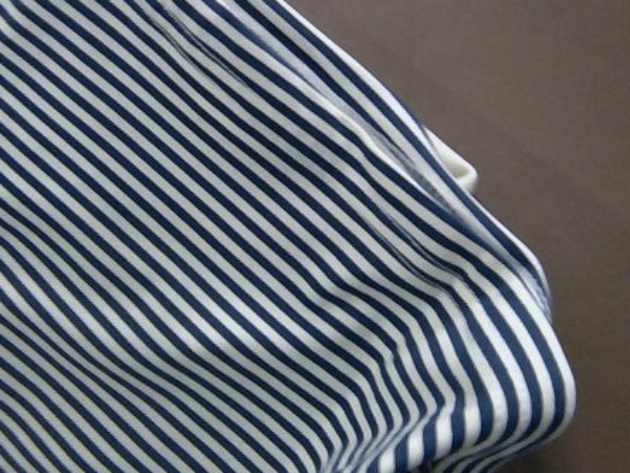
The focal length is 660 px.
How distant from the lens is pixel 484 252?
0.200 meters

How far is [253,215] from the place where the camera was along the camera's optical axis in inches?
8.55

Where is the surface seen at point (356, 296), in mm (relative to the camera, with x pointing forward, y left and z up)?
(212, -13, -19)

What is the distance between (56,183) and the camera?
8.72 inches

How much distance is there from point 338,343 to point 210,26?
112 mm

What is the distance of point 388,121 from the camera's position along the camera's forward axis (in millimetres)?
210

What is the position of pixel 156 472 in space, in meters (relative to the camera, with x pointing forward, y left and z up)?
(0.221, 0.054, -0.080)

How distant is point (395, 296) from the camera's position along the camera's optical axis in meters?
0.209

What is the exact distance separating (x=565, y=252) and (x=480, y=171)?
0.038 m

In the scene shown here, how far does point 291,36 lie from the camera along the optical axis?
0.215 meters

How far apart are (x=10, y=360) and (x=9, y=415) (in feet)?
0.067

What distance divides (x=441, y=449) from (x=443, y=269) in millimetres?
53

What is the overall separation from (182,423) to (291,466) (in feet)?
0.129

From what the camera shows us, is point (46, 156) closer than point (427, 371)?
No

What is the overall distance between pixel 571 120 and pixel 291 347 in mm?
117

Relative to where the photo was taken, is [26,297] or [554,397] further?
[26,297]

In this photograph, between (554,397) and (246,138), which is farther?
(246,138)

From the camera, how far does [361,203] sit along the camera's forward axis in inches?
8.25

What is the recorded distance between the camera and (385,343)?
208 mm

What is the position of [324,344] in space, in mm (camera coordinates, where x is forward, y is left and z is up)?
(212, -3, -35)

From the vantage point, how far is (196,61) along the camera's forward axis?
21.7cm
